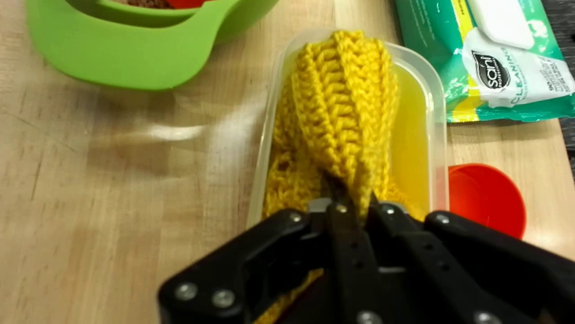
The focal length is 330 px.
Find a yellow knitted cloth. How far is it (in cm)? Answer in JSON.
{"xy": [336, 111], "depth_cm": 14.7}
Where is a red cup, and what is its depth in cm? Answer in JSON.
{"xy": [486, 200], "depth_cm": 24.8}
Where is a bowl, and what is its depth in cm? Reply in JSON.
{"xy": [120, 45], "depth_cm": 16.1}
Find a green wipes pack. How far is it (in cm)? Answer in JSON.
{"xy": [486, 41], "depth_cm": 27.1}
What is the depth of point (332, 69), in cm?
15.6
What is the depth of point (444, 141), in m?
0.206
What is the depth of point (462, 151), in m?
0.291
